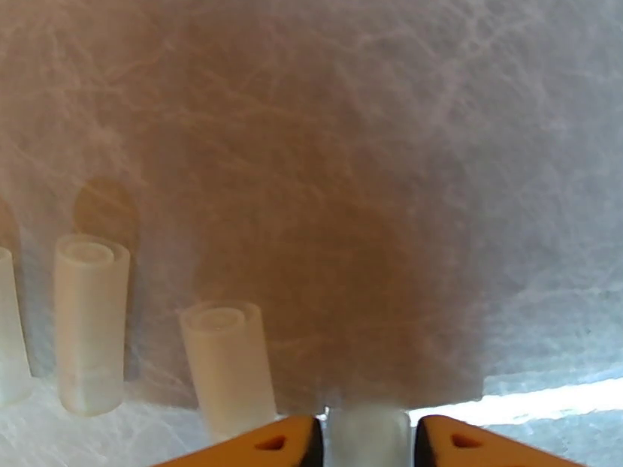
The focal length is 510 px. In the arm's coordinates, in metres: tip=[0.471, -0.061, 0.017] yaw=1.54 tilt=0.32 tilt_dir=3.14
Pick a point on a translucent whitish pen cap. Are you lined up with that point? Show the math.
Translucent whitish pen cap: at (92, 268)
Going straight down, the gripper lands at: (329, 394)
Offset right in the image ≈ -0.045 m
Offset up in the image ≈ 0.029 m
Image right, in the arm's axes = (cos(yaw), sin(yaw)) = (cos(1.54), sin(1.54)) = (0.031, 1.000)
Image up, in the arm's axes = (-sin(yaw), cos(yaw)) = (-1.000, 0.031)
Move = offset right × image right + offset up × image up = -0.045 × (0.031, 1.000) + 0.029 × (-1.000, 0.031) = (-0.030, -0.044) m
Target = tip + move = (0.471, -0.061) + (-0.030, -0.044) = (0.441, -0.105) m
Length of the move = √((-0.030)² + (-0.044)²) = 0.053 m
Lined up (within 0.02 m)? 0.053 ≥ 0.02, so no
